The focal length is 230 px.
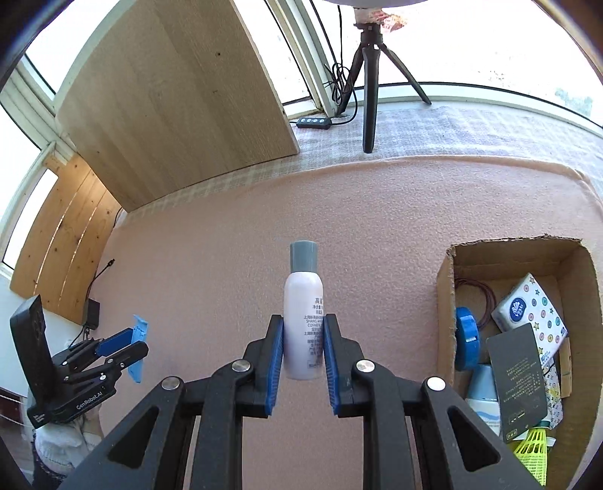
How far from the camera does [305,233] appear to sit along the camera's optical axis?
27.0cm

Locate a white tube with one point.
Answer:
(484, 400)

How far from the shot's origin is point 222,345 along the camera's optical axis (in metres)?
0.246

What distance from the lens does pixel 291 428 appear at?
0.597 ft

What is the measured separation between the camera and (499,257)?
0.141 meters

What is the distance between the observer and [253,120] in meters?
0.303

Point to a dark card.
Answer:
(518, 381)

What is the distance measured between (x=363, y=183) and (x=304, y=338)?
22.5 centimetres

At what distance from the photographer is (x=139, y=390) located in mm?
263

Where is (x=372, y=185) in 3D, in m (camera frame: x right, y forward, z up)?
(0.086, 0.267, 0.094)

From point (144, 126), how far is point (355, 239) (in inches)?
16.88

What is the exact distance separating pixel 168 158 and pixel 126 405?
0.472 meters

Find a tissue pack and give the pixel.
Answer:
(528, 313)

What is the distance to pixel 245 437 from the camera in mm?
190

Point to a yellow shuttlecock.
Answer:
(533, 452)

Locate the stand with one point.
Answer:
(136, 372)

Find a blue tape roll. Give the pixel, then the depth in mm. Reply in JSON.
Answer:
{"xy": [466, 339], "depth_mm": 119}

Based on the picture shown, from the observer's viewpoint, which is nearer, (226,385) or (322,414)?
(226,385)

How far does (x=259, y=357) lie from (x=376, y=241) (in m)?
0.186

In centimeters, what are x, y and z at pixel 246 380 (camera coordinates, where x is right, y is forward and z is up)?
(-2.0, 7.4, -4.2)

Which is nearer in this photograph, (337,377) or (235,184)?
(337,377)

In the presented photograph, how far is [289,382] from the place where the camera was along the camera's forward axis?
203 mm

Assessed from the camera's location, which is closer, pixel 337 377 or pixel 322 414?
pixel 337 377
